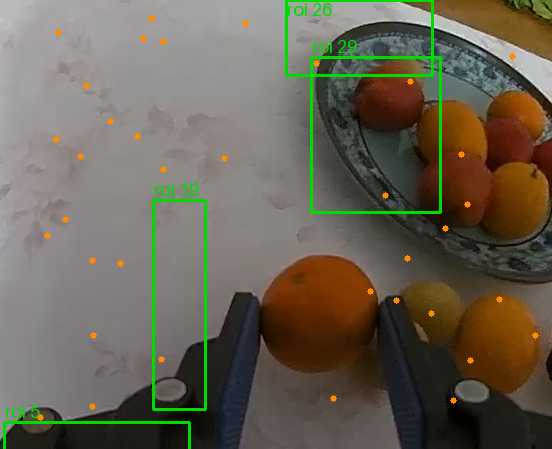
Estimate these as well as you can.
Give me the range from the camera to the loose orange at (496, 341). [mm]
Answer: About 135 millimeters
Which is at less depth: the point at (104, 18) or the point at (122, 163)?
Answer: The point at (122, 163)
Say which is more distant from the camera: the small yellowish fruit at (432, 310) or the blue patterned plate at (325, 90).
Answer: The blue patterned plate
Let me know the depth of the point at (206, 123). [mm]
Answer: About 193 millimeters
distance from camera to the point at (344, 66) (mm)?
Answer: About 219 millimeters
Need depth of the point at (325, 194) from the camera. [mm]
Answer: About 186 millimeters
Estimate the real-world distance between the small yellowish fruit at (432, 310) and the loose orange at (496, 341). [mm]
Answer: About 26 millimeters
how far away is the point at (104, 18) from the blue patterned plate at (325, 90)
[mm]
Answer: About 136 millimeters
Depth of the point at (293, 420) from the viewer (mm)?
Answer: About 135 millimeters
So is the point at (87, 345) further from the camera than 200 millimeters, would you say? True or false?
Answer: False
